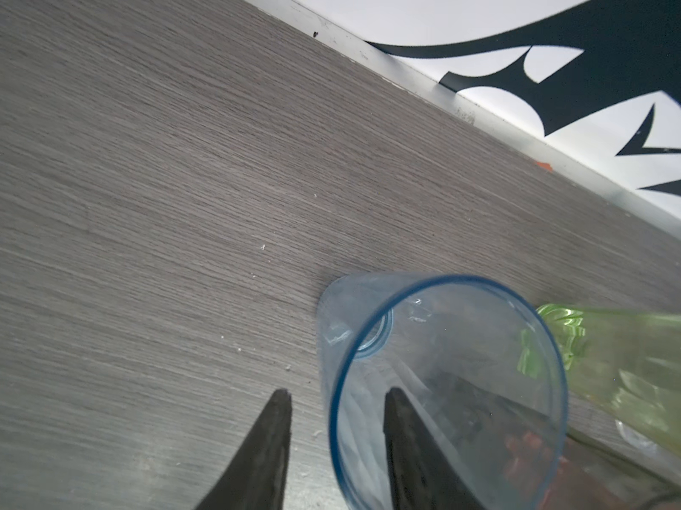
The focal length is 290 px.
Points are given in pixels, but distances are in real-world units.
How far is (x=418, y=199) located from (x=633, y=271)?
0.781 feet

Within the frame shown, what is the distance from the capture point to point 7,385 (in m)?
0.183

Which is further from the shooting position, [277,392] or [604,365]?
[604,365]

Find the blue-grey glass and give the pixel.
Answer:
(470, 362)

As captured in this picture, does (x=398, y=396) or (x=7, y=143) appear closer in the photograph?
(x=398, y=396)

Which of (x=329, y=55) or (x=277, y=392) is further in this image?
(x=329, y=55)

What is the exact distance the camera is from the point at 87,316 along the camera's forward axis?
192mm

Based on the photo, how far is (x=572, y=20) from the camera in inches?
7.23

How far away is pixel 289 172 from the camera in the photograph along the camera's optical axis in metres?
0.218

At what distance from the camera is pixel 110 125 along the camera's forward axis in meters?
0.192

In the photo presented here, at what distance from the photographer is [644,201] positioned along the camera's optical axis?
31.6 cm

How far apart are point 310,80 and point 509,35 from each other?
0.492 feet

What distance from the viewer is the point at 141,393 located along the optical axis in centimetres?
20.0

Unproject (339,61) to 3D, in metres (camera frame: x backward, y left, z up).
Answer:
(-0.224, 0.001, 0.146)

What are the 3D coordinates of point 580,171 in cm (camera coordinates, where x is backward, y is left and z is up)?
(-29.9, -25.0, 8.2)

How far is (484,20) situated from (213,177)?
0.733 feet

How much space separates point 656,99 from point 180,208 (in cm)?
36.0

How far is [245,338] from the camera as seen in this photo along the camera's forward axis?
0.213 metres
